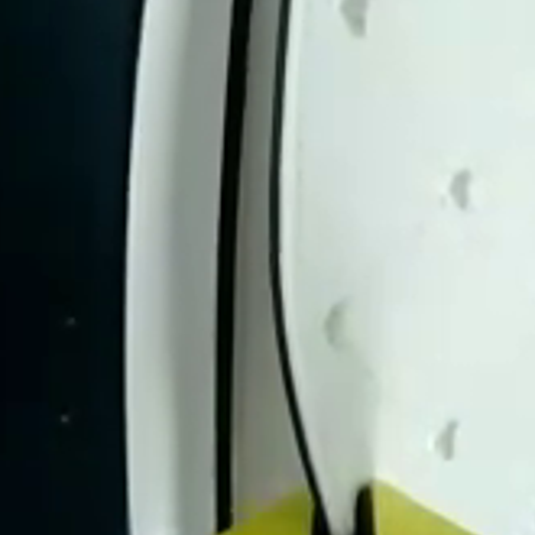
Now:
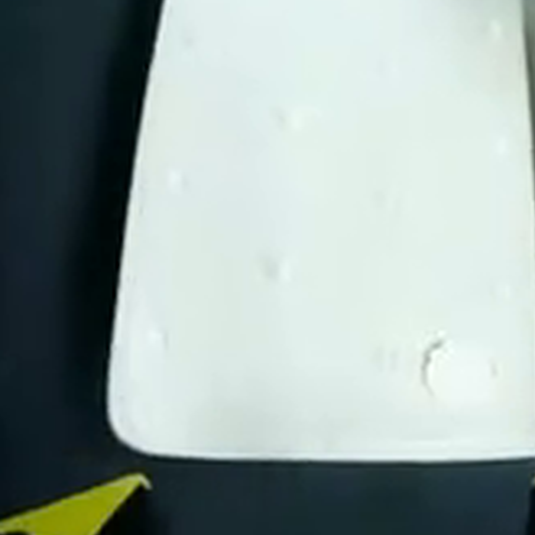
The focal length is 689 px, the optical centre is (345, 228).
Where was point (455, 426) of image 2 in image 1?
moved
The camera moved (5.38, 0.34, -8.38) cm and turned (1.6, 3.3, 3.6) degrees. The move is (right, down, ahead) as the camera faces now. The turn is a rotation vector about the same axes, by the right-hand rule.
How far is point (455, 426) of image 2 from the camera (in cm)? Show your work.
In image 1: it moved, so can't triangulate
Depth ≈ 19.7 cm
